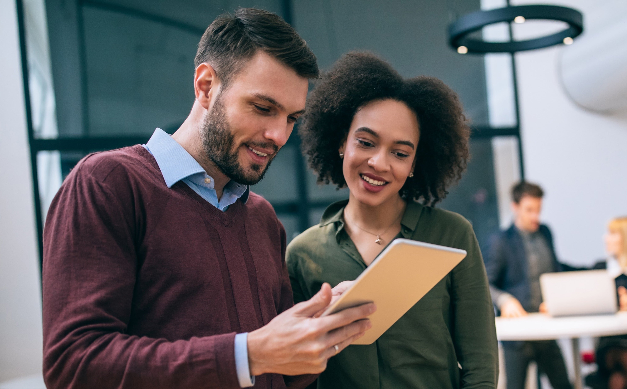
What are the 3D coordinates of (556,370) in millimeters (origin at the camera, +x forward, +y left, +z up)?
(3459, -1825, -1320)

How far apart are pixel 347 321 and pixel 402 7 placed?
4896mm

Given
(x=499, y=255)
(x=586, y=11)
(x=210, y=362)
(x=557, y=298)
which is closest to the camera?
(x=210, y=362)

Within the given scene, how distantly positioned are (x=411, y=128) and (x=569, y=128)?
442 cm

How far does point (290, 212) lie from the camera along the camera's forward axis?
4699 mm

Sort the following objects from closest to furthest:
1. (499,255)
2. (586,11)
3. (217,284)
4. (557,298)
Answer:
(217,284)
(557,298)
(499,255)
(586,11)

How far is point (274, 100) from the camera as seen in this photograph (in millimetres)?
1155

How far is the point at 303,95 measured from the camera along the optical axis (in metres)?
1.24

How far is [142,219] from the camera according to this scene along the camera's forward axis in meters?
0.99

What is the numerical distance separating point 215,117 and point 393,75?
0.77m

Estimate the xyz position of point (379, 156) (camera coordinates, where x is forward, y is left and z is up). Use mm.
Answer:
(1481, -212, 122)

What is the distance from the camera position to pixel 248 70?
115cm

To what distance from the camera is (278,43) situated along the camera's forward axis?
1.18 meters

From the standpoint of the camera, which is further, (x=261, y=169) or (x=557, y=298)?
(x=557, y=298)

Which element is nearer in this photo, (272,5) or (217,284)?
(217,284)

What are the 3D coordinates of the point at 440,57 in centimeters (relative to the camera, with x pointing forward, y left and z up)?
(510, -140, 151)

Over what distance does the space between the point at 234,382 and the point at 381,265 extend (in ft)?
1.12

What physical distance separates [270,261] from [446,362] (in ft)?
2.11

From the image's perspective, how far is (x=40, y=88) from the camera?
417cm

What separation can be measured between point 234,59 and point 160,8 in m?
3.87

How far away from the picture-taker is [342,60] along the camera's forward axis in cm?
182

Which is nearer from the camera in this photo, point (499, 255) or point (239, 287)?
point (239, 287)

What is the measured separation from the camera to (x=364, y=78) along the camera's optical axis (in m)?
1.65
